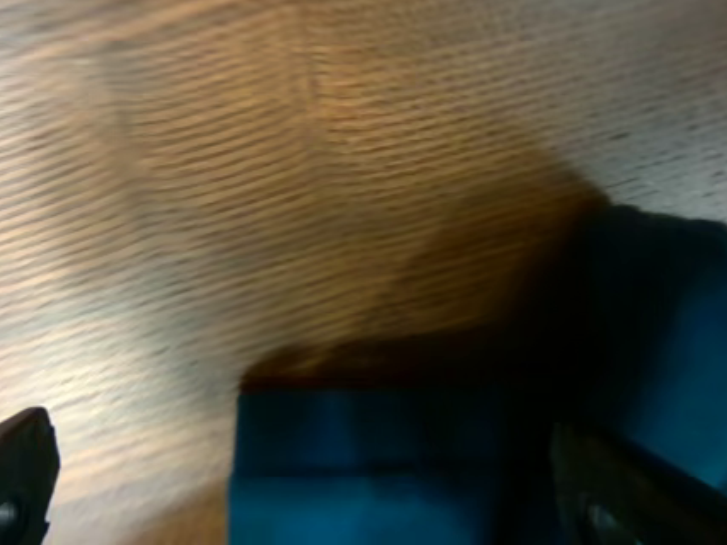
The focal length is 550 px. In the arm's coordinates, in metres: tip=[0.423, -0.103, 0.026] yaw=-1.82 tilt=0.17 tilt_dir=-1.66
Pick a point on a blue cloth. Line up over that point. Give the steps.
Blue cloth: at (372, 465)
Where the gripper would land: (277, 318)
Gap right in the picture ≈ 0.018 m
Gap up in the picture ≈ -0.025 m
Picture right, in the arm's axes = (cos(yaw), sin(yaw)) = (cos(-1.82), sin(-1.82)) = (-0.247, -0.969)
Picture up, in the arm's axes = (-sin(yaw), cos(yaw)) = (0.969, -0.247)
Move = gap right * picture right + gap up * picture up = 0.018 * (-0.247, -0.969) + (-0.025) * (0.969, -0.247) = (-0.029, -0.011) m
Target = tip + move = (0.423, -0.103) + (-0.029, -0.011) = (0.394, -0.114) m
Distance to move = sqrt((-0.029)^2 + (-0.011)^2) = 0.031 m
Lined up already (within 0.02 m)? 0.031 >= 0.02, so no
